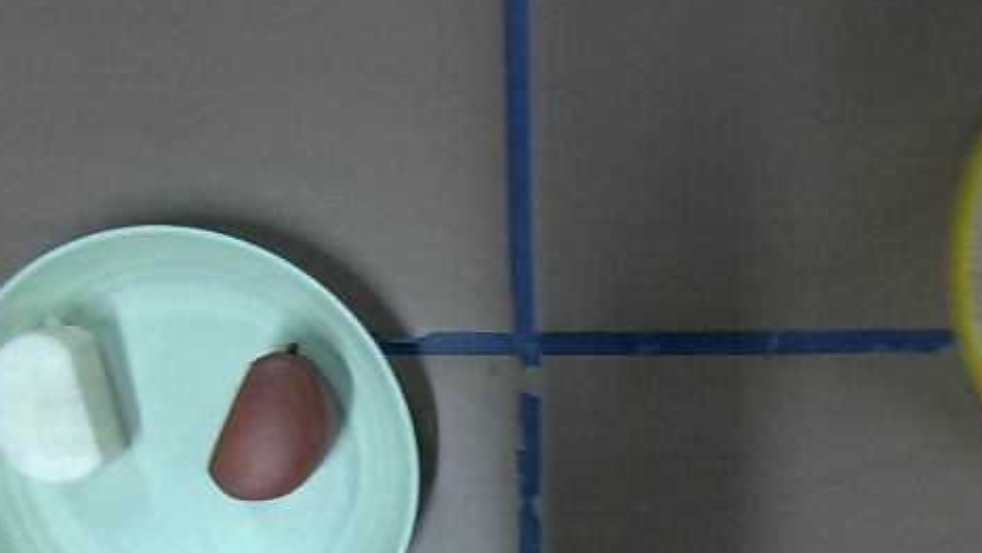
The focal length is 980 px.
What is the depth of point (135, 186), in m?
0.42
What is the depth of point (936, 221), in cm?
41.4
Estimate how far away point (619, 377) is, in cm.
43.3
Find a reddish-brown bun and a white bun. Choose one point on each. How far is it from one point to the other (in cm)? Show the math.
Reddish-brown bun: pixel (274, 429), depth ≈ 39.5 cm
White bun: pixel (55, 402), depth ≈ 40.4 cm
Offset in the image plane ≈ 9.3 cm
Depth offset = 40.4 - 39.5 = 0.9 cm
Straight-line distance = √(offset in the image plane² + depth offset²) = √(9.3² + 0.9²) = 9.3 cm
